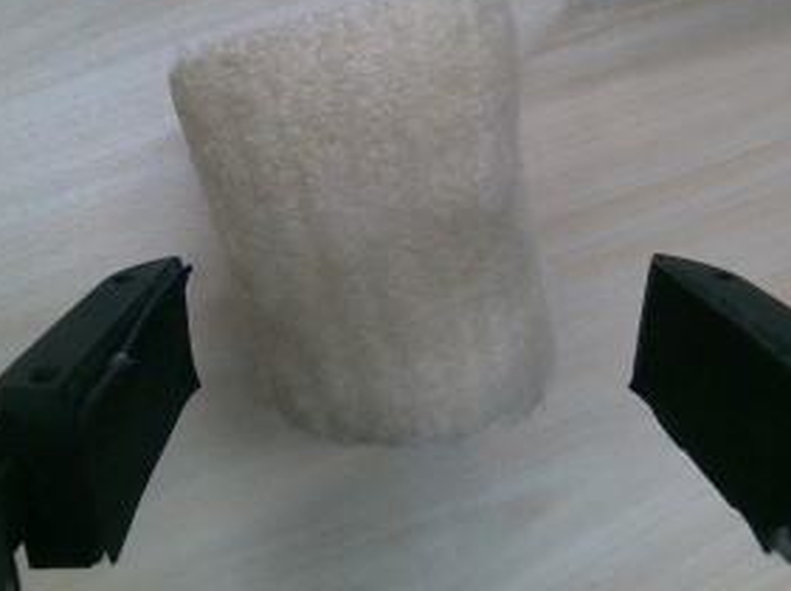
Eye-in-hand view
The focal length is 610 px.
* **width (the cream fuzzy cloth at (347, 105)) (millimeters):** 52
